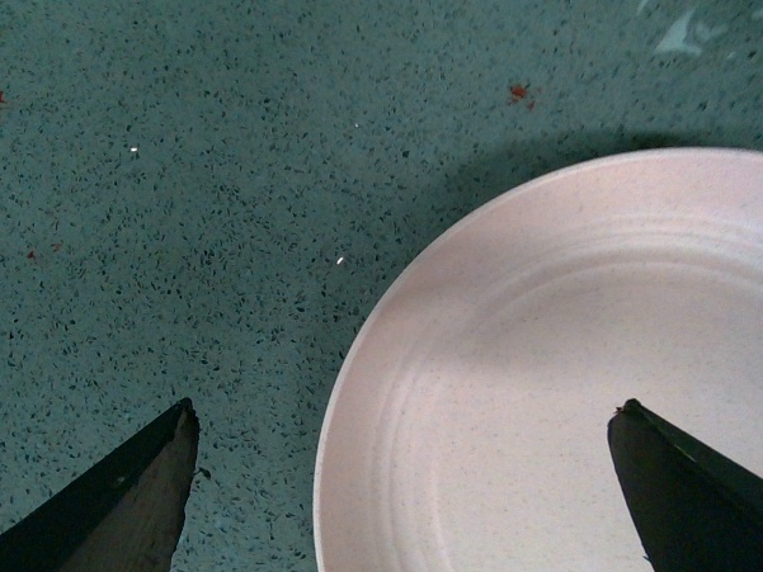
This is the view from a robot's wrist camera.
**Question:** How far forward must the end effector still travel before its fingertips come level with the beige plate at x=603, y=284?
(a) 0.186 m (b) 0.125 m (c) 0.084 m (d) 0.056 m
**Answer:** c

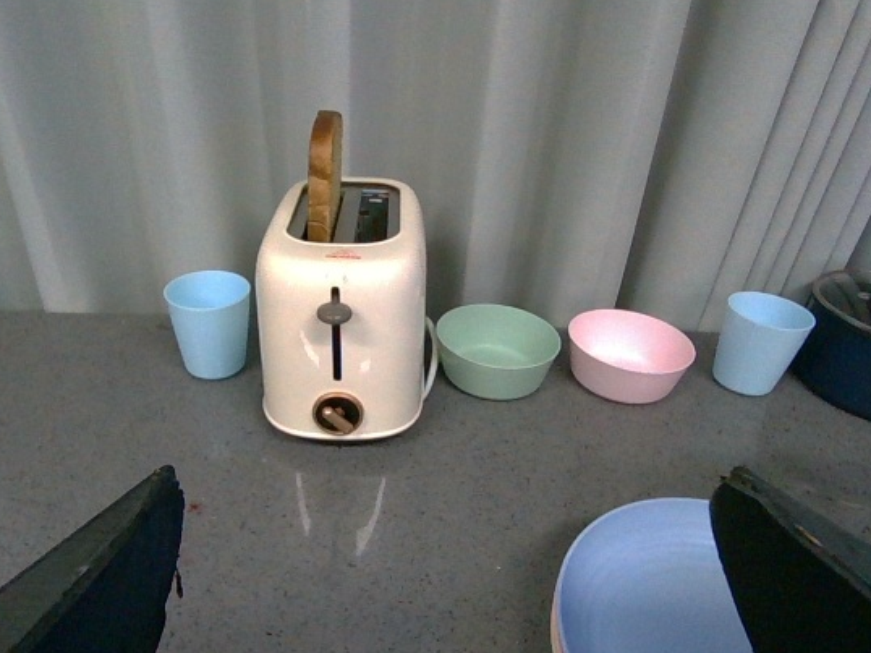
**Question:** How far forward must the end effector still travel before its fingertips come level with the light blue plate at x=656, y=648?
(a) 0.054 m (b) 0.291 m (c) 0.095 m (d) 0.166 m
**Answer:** d

